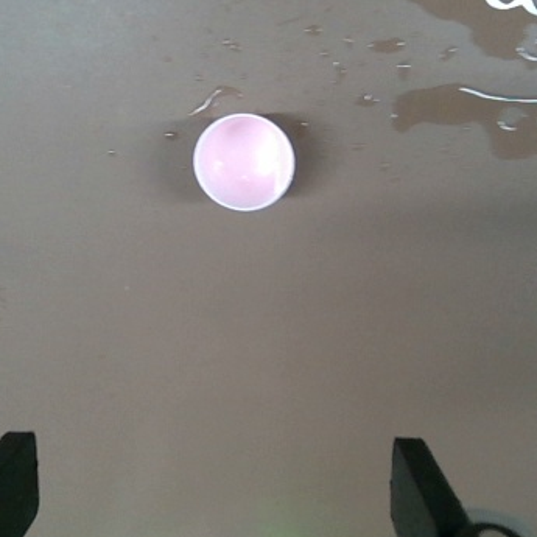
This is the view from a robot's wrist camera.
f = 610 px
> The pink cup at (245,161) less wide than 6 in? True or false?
True
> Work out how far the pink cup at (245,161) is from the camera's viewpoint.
0.511 m
